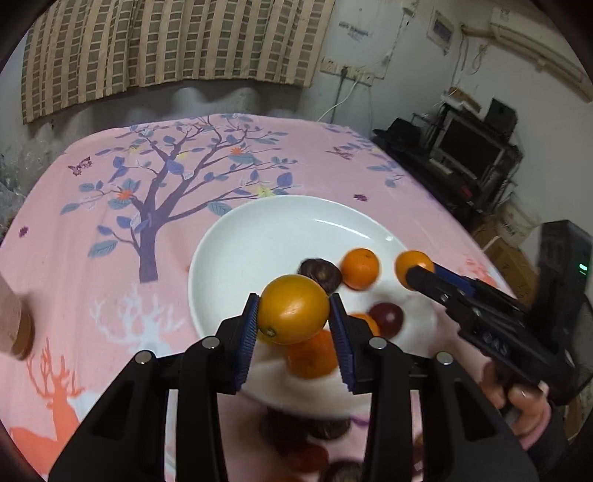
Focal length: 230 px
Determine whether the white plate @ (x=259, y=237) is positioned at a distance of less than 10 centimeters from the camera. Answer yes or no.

no

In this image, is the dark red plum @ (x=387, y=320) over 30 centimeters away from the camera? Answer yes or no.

no

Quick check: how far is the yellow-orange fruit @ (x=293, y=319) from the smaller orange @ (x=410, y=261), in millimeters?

roughly 120 millimeters

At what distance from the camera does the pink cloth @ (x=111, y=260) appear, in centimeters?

roughly 20.2 centimeters

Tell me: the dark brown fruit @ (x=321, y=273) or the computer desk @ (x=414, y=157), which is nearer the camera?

the dark brown fruit

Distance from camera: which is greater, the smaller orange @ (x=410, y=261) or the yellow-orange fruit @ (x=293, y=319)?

the smaller orange

